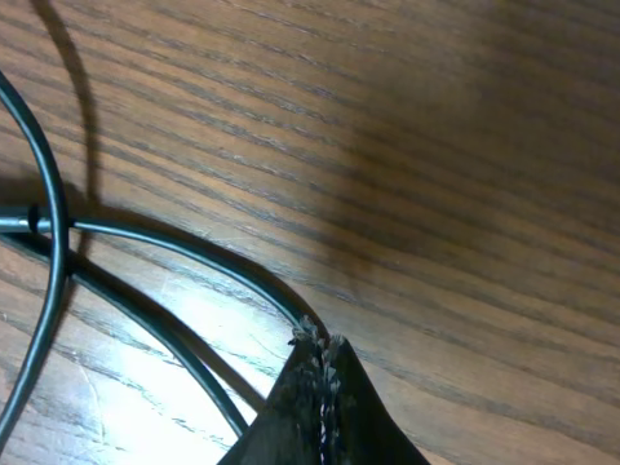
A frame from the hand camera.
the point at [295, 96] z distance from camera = 0.121 meters.
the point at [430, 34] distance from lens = 0.117 meters.
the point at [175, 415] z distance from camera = 0.135 meters.
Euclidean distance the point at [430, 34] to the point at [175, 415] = 0.140 meters.
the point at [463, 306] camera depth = 0.126 meters.
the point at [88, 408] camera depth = 0.136 meters.
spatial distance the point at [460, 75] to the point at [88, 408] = 0.155 meters.
